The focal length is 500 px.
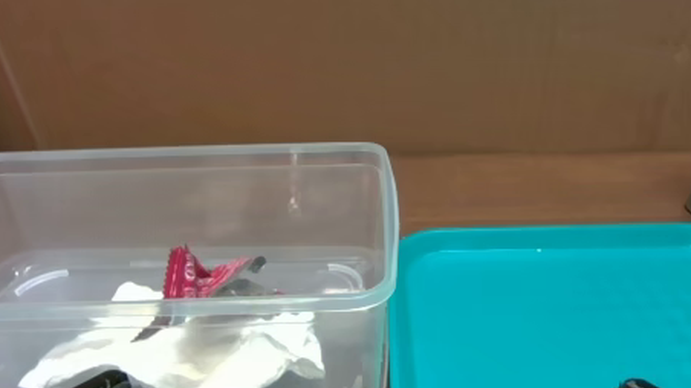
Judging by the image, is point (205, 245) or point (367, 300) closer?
point (367, 300)

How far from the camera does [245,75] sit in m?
0.590

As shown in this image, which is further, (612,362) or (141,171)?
(141,171)

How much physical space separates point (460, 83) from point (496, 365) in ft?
1.165

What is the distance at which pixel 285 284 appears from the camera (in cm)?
39.2

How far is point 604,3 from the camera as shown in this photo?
517 mm

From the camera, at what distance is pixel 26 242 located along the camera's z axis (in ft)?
1.370

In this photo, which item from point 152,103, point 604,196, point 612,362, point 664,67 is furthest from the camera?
point 152,103

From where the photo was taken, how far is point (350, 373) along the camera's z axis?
0.253 m

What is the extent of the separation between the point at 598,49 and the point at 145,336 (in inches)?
20.83

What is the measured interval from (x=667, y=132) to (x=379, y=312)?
0.534 m

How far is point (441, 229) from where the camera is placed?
423 millimetres

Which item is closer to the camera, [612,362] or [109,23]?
[612,362]

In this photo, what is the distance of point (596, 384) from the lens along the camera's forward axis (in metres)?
0.286

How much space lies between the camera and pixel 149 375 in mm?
271

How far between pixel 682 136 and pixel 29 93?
797 mm

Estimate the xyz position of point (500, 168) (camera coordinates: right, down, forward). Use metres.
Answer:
(0.180, -0.029, 0.566)

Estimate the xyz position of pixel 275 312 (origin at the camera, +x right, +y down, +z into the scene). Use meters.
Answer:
(-0.030, 0.051, 0.214)

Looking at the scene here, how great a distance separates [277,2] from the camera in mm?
547

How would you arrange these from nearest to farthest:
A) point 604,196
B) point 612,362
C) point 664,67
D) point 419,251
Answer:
1. point 612,362
2. point 419,251
3. point 604,196
4. point 664,67

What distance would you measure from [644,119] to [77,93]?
0.683 meters

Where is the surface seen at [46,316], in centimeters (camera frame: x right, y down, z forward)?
(-12.9, 5.4, 22.0)

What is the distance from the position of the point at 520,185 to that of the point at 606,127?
0.151m
